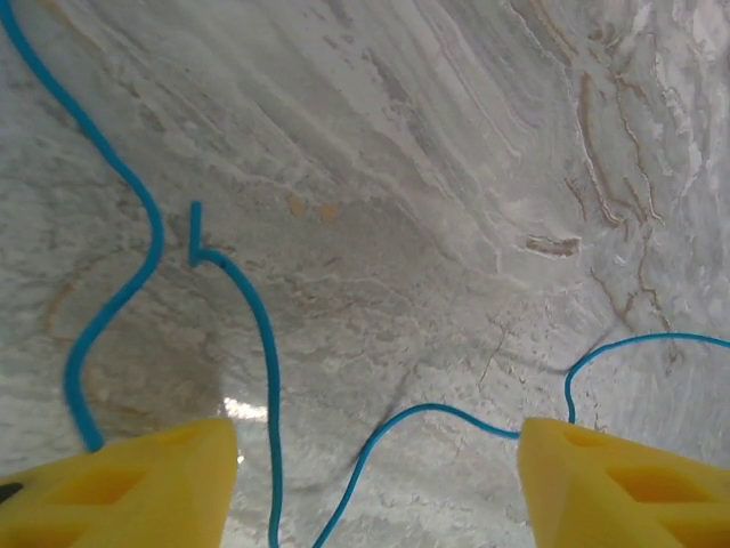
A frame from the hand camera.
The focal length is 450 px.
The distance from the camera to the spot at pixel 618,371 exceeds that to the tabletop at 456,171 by 6.1 cm.
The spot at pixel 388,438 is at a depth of 12.8 cm.
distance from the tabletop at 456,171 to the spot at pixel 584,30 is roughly 5.6 cm
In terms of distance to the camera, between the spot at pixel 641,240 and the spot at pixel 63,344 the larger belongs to the spot at pixel 641,240.
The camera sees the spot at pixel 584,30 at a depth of 12.2 cm.
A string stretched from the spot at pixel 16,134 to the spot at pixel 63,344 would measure 3.8 cm.
